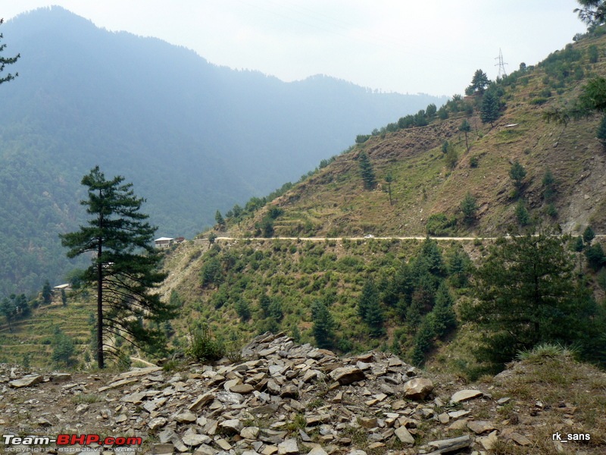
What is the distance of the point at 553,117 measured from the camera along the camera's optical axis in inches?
446

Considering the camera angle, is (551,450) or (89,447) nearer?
(551,450)

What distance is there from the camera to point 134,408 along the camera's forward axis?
719cm

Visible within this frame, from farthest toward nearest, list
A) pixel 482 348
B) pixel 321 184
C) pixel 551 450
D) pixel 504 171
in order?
pixel 321 184, pixel 504 171, pixel 482 348, pixel 551 450

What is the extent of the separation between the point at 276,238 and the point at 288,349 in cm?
4063

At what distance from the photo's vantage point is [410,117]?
6525cm

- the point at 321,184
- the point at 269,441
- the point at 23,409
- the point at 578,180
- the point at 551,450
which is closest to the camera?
the point at 551,450

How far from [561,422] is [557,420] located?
0.18 feet

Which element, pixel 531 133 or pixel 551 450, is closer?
pixel 551 450

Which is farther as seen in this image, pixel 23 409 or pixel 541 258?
pixel 541 258

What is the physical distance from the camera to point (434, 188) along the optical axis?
160 feet

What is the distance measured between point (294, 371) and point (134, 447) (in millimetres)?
3116

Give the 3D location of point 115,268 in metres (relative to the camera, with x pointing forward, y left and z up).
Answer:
(14.88, 7.24, -1.59)

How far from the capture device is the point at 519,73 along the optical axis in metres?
61.4

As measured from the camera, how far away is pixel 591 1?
1102 cm

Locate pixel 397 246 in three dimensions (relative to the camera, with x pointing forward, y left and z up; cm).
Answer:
(4184, -1023, -210)

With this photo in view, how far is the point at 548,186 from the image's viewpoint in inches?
1473

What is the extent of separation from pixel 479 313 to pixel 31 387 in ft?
47.7

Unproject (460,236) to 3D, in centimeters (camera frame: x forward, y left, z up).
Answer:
(4000, -1639, -98)

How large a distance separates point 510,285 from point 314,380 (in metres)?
10.7

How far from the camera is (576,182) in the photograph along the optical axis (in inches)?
1432

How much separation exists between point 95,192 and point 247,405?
12.1m

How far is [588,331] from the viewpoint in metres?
14.1
